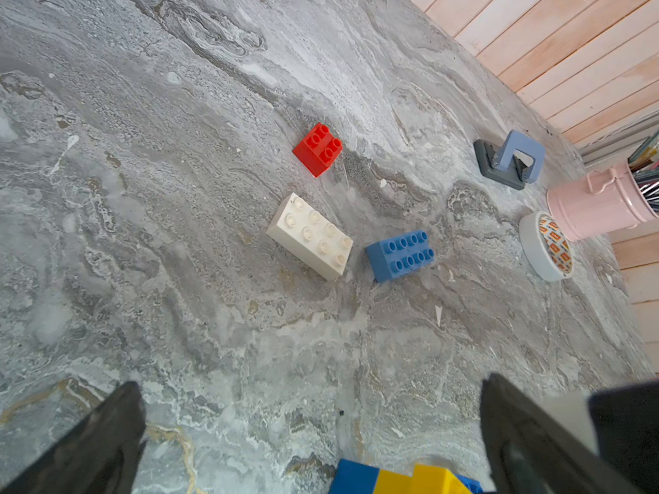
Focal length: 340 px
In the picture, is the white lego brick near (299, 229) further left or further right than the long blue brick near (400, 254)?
Left

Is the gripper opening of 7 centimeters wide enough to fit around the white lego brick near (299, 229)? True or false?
True

